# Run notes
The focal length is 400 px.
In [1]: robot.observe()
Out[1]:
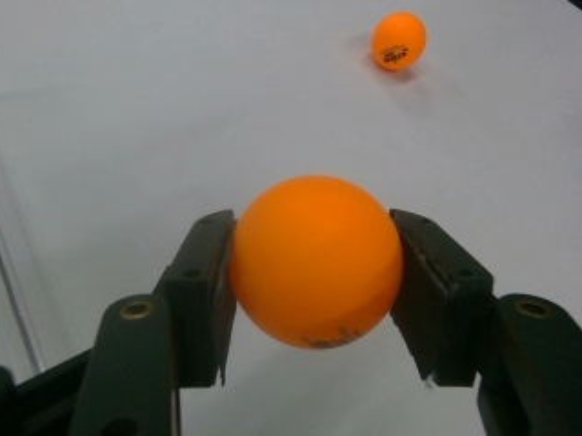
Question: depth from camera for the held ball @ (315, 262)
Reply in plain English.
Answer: Estimated at 7.3 cm.

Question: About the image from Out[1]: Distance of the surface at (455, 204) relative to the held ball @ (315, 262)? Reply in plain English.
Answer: I get 20.9 cm.

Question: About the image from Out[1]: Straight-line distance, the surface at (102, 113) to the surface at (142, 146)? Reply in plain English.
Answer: Roughly 3.4 cm in a straight line.

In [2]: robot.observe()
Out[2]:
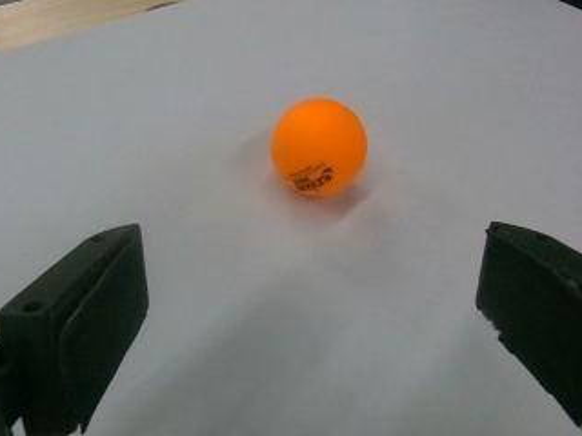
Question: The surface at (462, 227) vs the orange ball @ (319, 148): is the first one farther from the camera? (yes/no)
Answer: yes

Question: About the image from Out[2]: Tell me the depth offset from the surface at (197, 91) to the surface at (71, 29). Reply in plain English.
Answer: Depth difference is 6.3 cm.

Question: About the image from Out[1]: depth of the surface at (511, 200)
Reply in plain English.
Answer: Estimated at 26.9 cm.

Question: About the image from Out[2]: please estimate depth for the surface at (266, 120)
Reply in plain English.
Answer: The depth is 20.4 cm.

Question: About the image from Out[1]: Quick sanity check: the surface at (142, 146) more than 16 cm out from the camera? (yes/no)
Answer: yes

